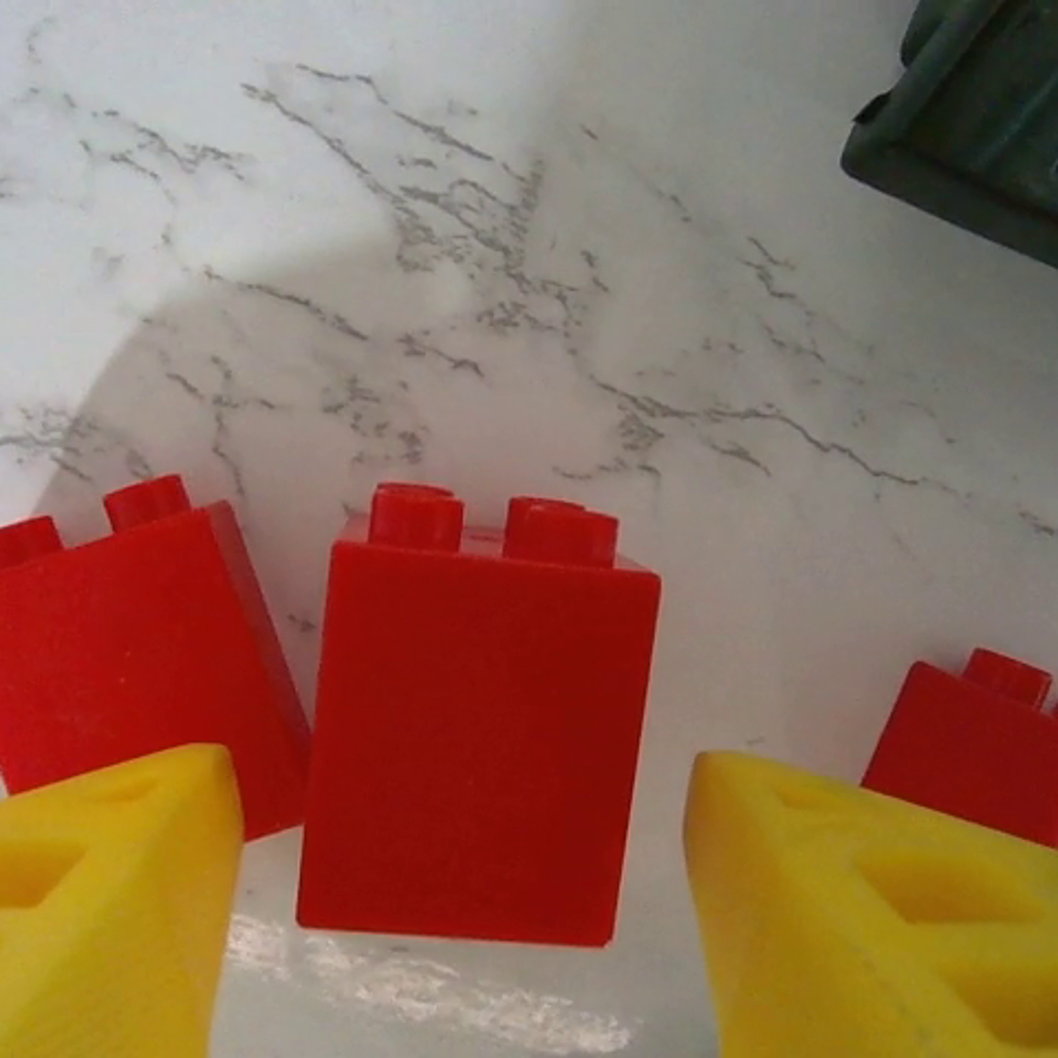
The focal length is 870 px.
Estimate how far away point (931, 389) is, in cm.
11.5
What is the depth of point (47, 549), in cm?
9.6
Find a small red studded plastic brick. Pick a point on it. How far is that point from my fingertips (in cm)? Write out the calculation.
Where the fingertips would meet: pixel (464, 794), depth ≈ 9.5 cm
Small red studded plastic brick: pixel (486, 651), depth ≈ 8.4 cm
Forward = object depth − fingertip depth = 8.4 − 9.5 = -1.1 cm
Right of the fingertips ≈ 0.2 cm
Down from the fingertips ≈ -1.7 cm
Distance = √(forward² + right² + down²) = √((-1.1)² + 0.2² + (-1.7)²) = 2.0 cm
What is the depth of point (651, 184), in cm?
10.9
